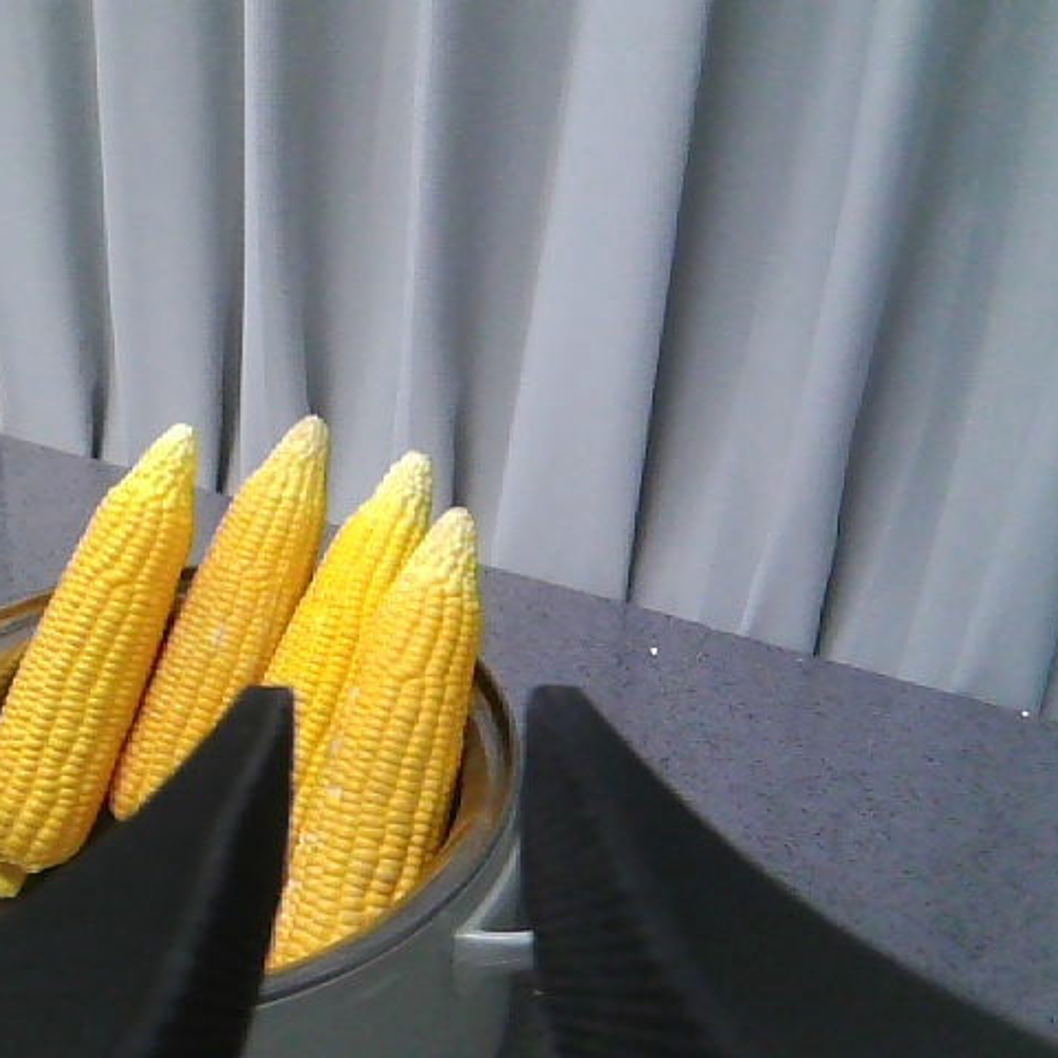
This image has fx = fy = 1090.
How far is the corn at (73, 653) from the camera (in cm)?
41.2
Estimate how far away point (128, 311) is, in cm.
85.8
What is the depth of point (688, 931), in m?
0.075
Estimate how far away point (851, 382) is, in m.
0.631
